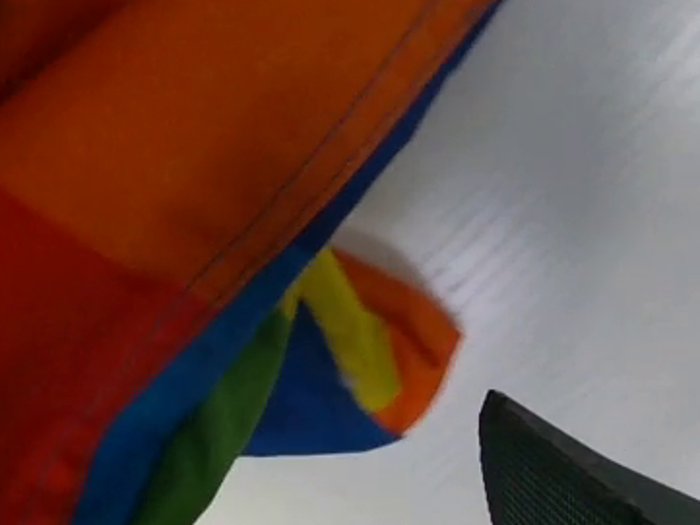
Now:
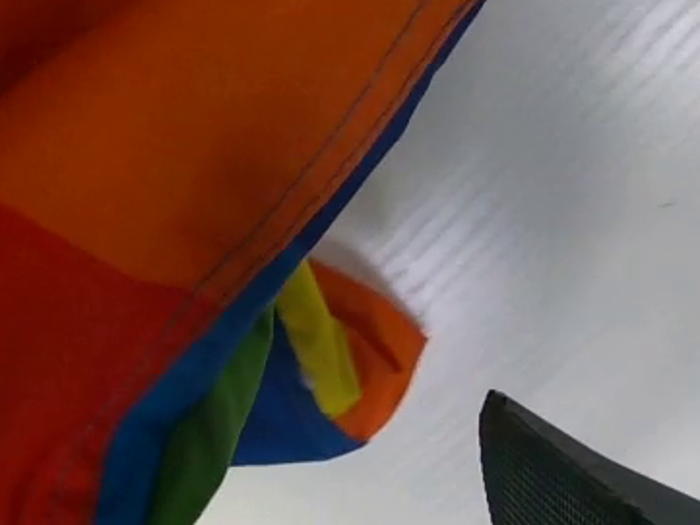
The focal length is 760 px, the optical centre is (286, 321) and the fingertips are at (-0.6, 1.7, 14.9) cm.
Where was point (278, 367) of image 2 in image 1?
[320, 359]
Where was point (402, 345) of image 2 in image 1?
[439, 342]
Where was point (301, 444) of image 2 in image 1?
[338, 437]
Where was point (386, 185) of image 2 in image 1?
[428, 183]
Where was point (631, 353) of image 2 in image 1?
[667, 353]
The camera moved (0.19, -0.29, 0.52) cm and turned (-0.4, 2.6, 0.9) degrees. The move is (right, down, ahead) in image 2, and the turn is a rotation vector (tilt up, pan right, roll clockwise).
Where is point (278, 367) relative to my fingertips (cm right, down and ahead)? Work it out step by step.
Match in image 1: (320, 359)
Lens distortion: small
Corrected for the turn = (320, 359) rotated by (0.4, -2.6, -0.9) degrees = (286, 353)
Shift in y = 353 − 367 = -14 px
Pixels from centre = 353 − 321 = 32 px
Depth = (focal length × move down − pixels from centre × move ahead) ÷ shift = (760 × (-0.29) − 32 × 0.52) ÷ (-14) = (-220.4 − 16.64) ÷ (-14) = -237.04 ÷ (-14) = 16.9 cm
Right of the camera = (x − centre x) × depth ÷ focal length = (278 − 286) × 16.9 ÷ 760 = -0.2 cm
Down from the camera = (y − centre y) × depth ÷ focal length = (367 − 321) × 16.9 ÷ 760 = 1.0 cm
Offset = (right, down, depth) − fingertips = (-0.2, 1.0, 16.9) − (-0.6, 1.7, 14.9) = (0.4, -0.7, 2.0) cm
Between the fingers? no
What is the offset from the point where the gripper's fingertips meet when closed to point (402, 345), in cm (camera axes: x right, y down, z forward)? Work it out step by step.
Match in image 1: (439, 342)
Lens distortion: small, but the point shifts too little to triangulate reliably
Depth ≈ 19.1 cm
Right of the camera = (x − centre x) × depth ÷ focal length = (402 − 286) × 19.1 ÷ 760 = 2.9 cm
Down from the camera = (y − centre y) × depth ÷ focal length = (345 − 321) × 19.1 ÷ 760 = 0.6 cm
Offset = (right, down, depth) − fingertips = (2.9, 0.6, 19.1) − (-0.6, 1.7, 14.9) = (3.5, -1.1, 4.2) cm
Between the fingers? no
